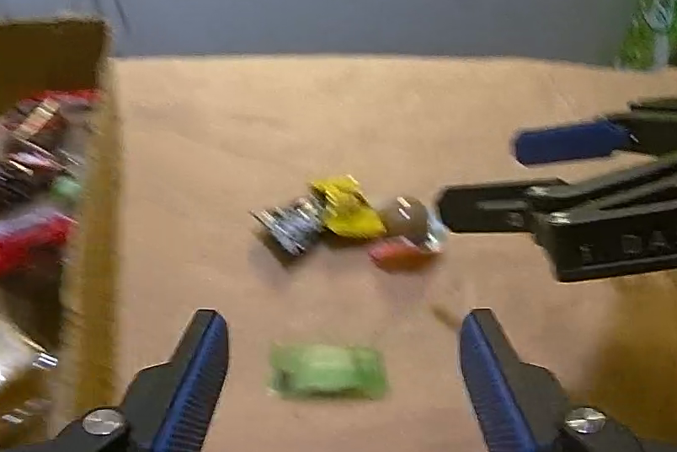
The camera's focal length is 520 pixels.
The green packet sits 20 centimeters from the camera.
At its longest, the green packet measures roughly 5 centimeters.
